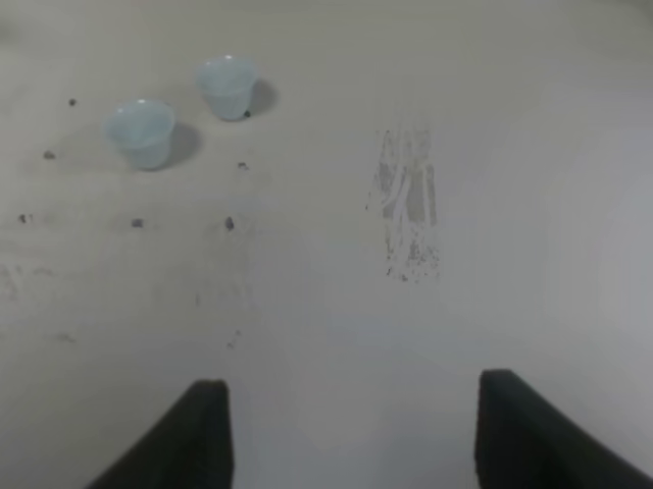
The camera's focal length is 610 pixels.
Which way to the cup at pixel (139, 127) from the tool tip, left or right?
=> left
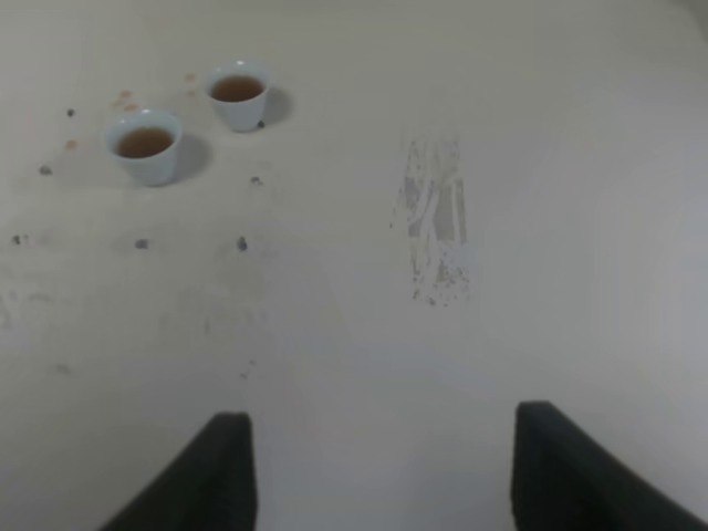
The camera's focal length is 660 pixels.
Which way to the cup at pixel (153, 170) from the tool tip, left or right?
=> left
